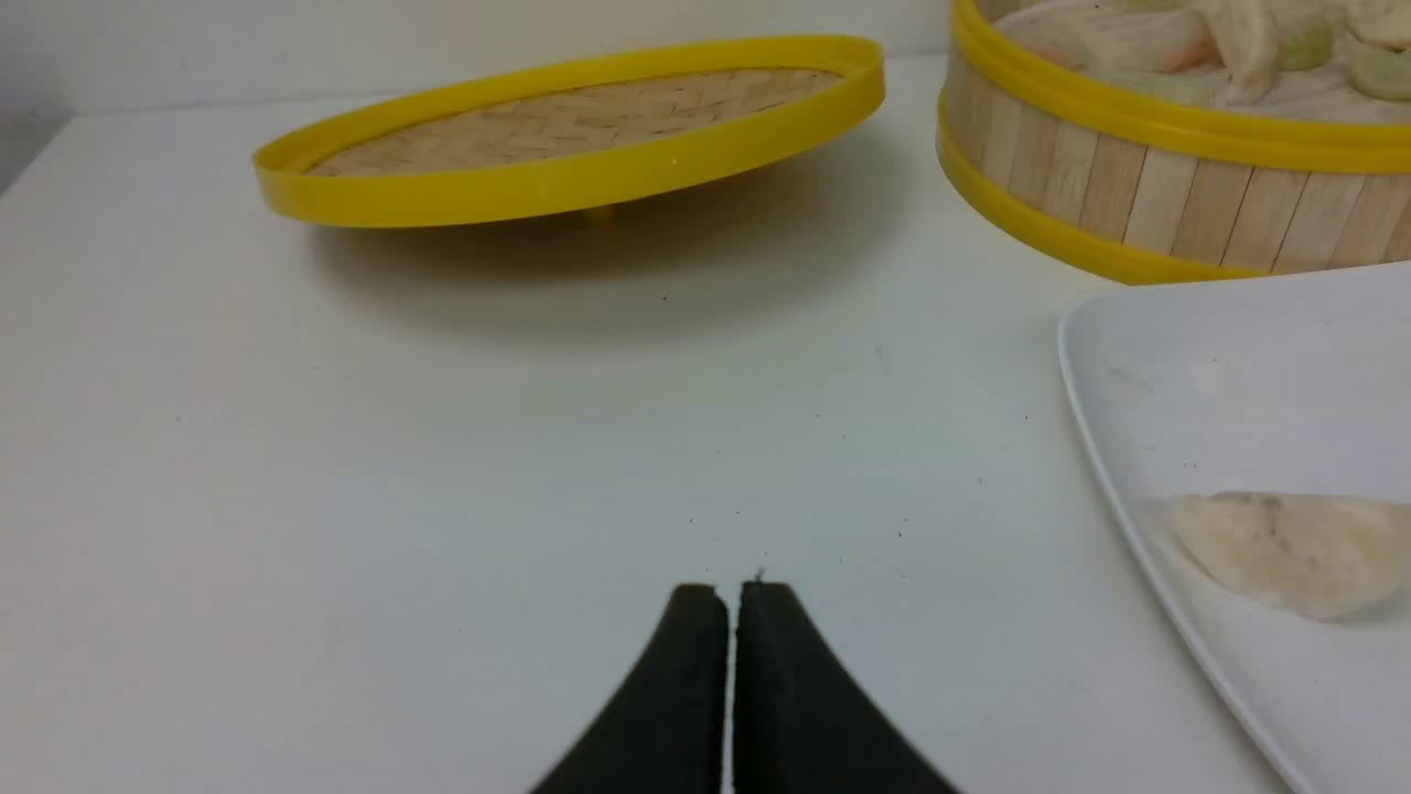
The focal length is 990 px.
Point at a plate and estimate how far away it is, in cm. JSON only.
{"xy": [610, 117], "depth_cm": 50.0}
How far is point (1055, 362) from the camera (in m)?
0.36
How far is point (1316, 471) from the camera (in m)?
0.32
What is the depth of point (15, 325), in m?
0.40
